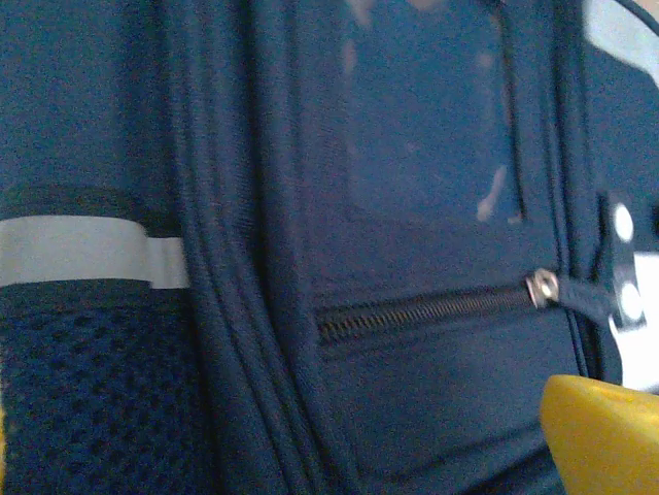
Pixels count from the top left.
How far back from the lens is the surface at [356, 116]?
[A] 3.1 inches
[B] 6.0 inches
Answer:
[B] 6.0 inches
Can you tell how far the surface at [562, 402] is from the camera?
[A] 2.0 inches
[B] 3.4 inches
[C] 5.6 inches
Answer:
[B] 3.4 inches
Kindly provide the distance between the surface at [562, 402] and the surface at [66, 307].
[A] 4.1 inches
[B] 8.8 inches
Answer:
[A] 4.1 inches
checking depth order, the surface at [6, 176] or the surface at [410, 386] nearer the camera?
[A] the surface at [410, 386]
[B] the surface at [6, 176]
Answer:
[B] the surface at [6, 176]
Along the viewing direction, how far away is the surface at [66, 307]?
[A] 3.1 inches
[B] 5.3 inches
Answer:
[A] 3.1 inches
